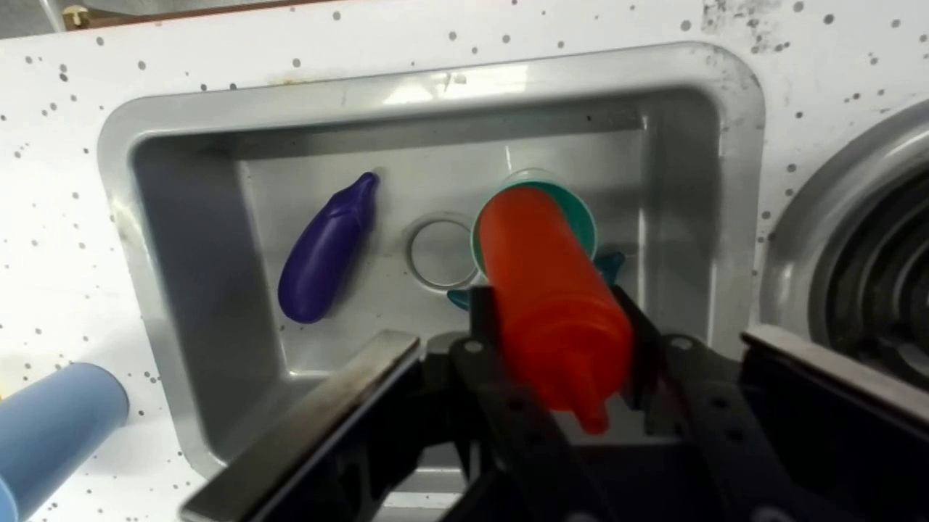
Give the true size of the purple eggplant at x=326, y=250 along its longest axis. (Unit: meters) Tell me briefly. Approximately 0.088 m.
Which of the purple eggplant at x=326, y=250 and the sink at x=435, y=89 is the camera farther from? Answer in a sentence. I'd go with the purple eggplant.
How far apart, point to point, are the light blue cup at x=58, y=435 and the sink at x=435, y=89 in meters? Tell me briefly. approx 0.211 m
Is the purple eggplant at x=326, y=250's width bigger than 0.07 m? No
